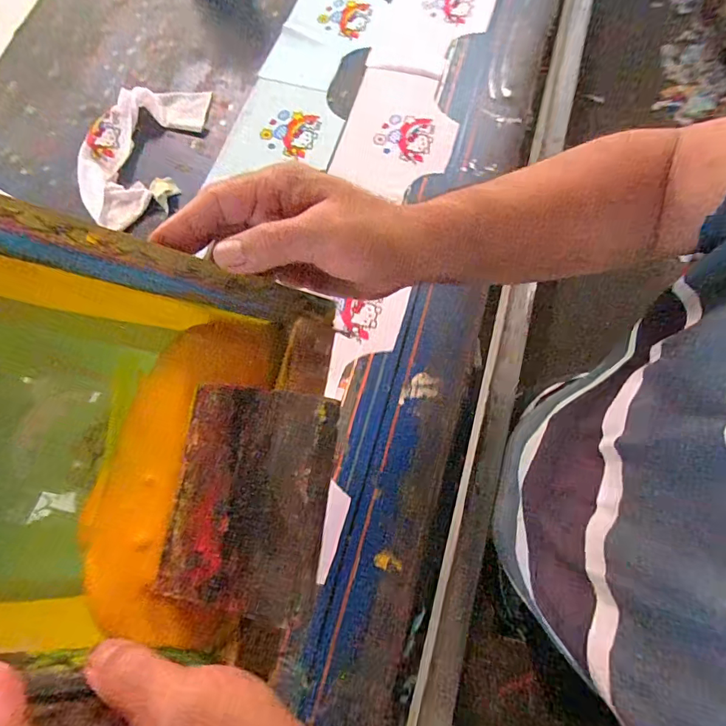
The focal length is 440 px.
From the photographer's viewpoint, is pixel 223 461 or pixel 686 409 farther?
pixel 686 409

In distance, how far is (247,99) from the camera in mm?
643

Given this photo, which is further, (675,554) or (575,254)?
(575,254)

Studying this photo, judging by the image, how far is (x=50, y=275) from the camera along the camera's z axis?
0.252 metres

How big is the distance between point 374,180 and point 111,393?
18.69 inches

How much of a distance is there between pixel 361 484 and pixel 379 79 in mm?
569

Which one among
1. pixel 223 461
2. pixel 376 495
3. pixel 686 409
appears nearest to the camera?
pixel 223 461

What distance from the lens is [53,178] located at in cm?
62.2

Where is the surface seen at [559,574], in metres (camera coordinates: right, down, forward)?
(0.148, 0.159, 0.332)

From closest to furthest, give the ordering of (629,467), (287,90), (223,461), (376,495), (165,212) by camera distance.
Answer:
(223,461), (629,467), (376,495), (165,212), (287,90)

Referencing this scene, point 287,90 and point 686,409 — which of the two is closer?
point 686,409

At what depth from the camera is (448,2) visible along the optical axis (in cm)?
67.3

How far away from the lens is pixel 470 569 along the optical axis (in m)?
0.444

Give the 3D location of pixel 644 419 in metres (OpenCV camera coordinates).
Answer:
(0.193, 0.039, 0.304)

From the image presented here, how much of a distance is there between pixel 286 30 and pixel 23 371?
679 mm

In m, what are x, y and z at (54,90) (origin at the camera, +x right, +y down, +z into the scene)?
(-0.472, -0.417, 0.676)

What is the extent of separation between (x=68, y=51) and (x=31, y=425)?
0.748 m

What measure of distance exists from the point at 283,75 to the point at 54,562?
675 millimetres

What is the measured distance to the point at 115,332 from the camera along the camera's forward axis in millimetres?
268

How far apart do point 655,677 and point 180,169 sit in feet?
2.370

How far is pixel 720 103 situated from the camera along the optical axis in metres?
1.618

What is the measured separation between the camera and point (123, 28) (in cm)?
70.4

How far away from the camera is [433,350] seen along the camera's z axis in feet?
1.663
